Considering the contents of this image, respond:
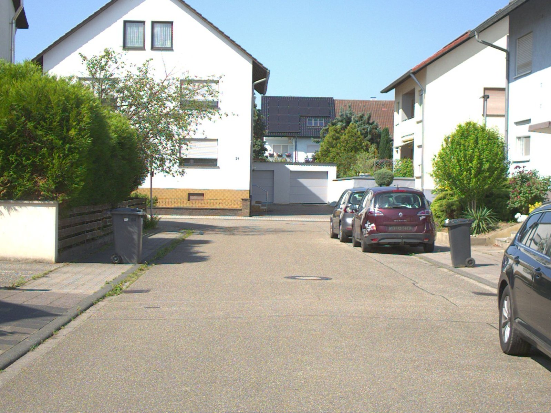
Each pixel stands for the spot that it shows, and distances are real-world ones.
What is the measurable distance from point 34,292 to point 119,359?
21.1 feet

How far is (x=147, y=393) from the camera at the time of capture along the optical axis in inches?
345

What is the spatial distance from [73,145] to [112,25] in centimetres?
3594

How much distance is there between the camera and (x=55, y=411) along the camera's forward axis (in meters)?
8.02

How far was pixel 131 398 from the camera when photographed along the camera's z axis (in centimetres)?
854

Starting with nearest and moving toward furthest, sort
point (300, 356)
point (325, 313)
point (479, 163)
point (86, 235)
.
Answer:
point (300, 356)
point (325, 313)
point (86, 235)
point (479, 163)

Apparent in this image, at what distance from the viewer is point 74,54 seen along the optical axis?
56694 mm

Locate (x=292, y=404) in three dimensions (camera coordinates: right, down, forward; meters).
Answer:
(0.12, 1.37, 8.22)

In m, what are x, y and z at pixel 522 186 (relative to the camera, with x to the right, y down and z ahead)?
(6.92, -0.56, 33.14)

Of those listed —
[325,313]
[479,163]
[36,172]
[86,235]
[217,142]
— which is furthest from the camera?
[217,142]

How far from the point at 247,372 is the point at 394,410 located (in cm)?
193

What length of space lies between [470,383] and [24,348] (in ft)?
13.7

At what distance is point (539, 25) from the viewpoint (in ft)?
125

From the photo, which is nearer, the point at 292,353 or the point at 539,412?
the point at 539,412

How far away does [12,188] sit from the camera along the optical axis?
2185 cm

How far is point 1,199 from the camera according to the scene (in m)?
21.9

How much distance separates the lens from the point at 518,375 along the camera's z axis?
996cm

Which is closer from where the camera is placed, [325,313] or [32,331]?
[32,331]

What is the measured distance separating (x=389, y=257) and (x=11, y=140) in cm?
949

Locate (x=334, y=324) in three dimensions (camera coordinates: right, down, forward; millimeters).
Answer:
(658, 1304, 13133)

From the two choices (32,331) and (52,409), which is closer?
(52,409)

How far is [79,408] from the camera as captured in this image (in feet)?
26.7

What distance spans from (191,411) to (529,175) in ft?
85.9
